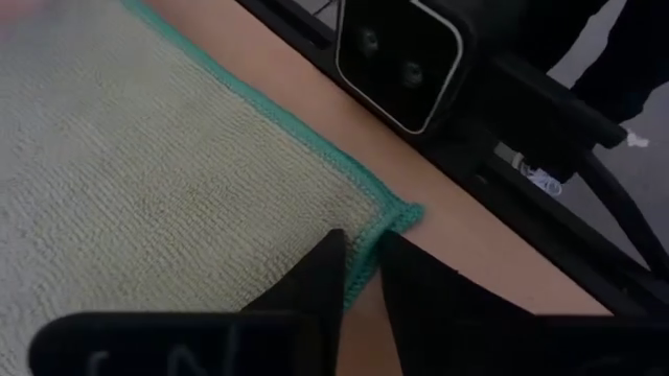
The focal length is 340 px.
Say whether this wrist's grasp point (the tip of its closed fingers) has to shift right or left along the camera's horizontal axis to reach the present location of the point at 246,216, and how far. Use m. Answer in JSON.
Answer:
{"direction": "left", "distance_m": 0.039}

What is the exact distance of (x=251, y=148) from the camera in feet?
0.38

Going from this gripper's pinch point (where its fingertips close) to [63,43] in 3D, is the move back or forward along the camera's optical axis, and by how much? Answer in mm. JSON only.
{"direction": "forward", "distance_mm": 28}

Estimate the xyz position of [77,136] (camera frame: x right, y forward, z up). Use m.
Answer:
(-0.092, 0.119, 0.020)

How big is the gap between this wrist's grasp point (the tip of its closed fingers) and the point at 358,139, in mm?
37

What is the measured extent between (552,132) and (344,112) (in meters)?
0.07

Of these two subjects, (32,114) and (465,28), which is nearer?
(465,28)

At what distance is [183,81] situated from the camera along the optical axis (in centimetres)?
12.5

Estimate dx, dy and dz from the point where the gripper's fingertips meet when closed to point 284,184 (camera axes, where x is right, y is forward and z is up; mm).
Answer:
(-27, 0, 21)

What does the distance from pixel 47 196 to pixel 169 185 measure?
4.0cm

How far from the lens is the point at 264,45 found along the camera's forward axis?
0.443 ft

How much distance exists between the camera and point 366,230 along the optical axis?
0.10 meters

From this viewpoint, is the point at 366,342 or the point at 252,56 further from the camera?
the point at 252,56

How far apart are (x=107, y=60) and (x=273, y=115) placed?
0.07 m

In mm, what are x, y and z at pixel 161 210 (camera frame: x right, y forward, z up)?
(-56, 107, -6)

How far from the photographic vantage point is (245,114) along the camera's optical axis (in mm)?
120

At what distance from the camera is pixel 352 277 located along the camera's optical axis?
0.315 feet

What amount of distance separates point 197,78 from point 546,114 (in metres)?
0.12

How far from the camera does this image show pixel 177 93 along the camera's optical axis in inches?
4.84

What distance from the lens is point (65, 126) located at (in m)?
0.12

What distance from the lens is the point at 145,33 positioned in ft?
0.45

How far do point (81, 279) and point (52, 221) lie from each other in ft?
0.07

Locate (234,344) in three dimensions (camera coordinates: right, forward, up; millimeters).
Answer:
(-11, 35, -16)

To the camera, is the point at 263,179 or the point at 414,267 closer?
the point at 414,267

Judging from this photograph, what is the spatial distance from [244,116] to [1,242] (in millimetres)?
82
